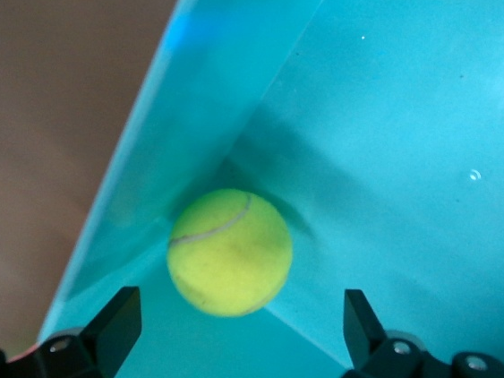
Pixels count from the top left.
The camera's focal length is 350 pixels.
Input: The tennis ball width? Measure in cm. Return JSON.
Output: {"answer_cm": 6.1}
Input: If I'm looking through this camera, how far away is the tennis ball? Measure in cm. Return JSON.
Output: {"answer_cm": 16.0}
